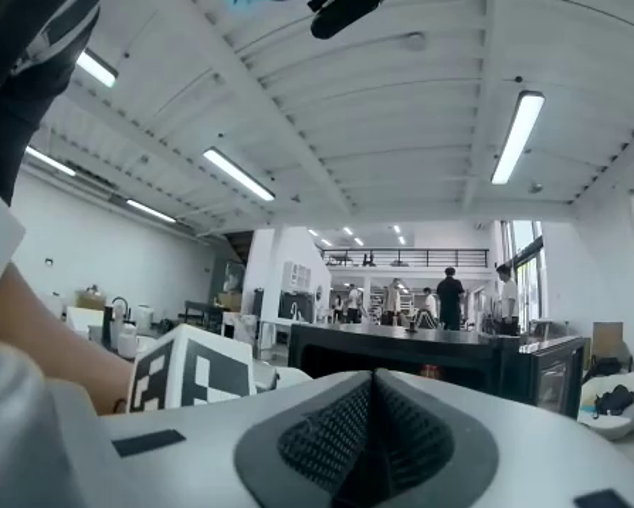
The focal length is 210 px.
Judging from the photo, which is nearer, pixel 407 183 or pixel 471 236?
pixel 407 183

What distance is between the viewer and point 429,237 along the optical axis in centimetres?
559.3

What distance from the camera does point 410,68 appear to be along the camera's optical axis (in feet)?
4.903

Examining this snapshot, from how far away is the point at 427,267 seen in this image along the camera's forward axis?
5585mm

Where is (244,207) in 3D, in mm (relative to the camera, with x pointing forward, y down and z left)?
(4897, -1035, 1659)

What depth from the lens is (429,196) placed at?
3.461m

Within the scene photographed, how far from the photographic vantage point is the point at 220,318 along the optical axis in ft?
16.339

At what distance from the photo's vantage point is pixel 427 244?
5.617 meters

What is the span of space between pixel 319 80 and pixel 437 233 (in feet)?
17.184

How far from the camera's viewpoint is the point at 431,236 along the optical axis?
558.4 cm

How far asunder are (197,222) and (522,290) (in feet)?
34.216

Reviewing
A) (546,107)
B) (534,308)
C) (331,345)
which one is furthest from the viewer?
(534,308)

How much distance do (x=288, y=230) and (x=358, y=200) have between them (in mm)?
1950

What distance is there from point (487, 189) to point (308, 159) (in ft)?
9.816

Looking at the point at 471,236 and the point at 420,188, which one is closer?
the point at 420,188

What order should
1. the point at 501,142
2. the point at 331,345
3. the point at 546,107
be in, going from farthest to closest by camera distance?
the point at 501,142 > the point at 546,107 > the point at 331,345

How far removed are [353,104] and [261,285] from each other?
449.1 centimetres

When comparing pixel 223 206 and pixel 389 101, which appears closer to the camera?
pixel 389 101

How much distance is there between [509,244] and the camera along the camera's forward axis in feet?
16.577

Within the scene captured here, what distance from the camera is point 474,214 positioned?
10.389 feet

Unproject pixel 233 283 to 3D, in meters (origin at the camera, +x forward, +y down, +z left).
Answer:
(6.215, 0.817, 2.433)

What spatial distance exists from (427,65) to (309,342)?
7.710 ft

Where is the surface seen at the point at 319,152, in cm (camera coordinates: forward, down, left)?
(298.0, -146.6, 0.3)
